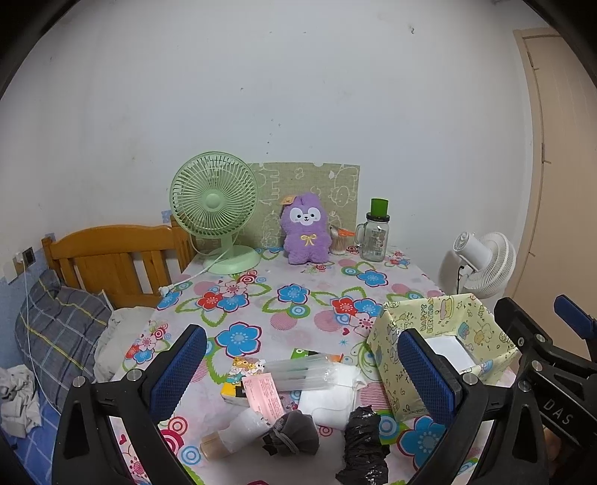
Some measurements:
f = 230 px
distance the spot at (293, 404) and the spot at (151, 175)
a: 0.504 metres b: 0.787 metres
b
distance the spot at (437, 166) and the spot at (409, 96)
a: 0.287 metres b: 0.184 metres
a
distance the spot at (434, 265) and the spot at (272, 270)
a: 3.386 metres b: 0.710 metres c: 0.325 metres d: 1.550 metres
b
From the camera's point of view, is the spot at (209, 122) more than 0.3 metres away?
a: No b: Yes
b
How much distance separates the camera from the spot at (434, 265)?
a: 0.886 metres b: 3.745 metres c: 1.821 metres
a
